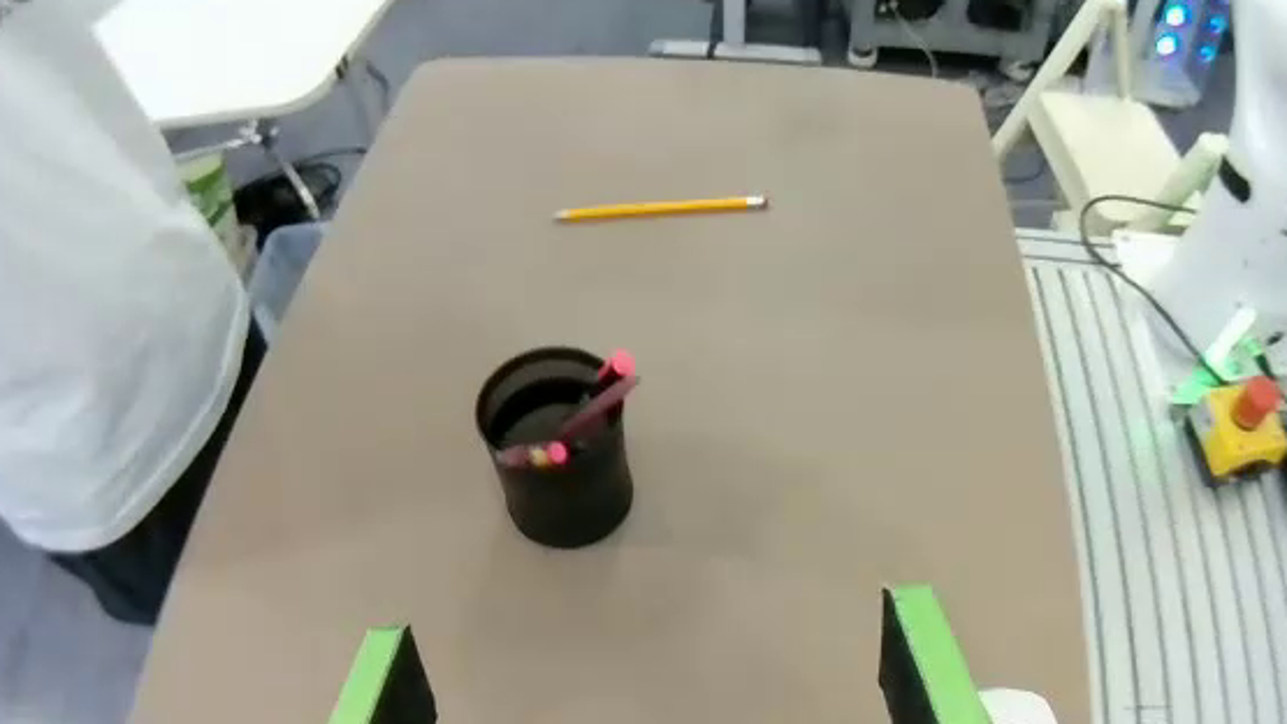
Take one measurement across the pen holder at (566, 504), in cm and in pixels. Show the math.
Actual size: about 12.2 cm
Edges: (528, 354), (595, 542)
Apparent size = sqrt((595 - 528)^2 + (542 - 354)^2) = 200 px
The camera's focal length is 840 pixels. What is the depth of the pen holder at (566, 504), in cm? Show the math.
Distance from the camera = focal length * actual size / apparent size = 840 * 12.2 / 200 = 51.2 cm
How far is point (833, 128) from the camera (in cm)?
76.1
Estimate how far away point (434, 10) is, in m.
2.864
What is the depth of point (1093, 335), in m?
0.774
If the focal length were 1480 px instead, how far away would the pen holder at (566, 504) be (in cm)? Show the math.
Distance from the camera = focal length * actual size / apparent size = 1480 * 12.2 / 200 = 90.3 cm
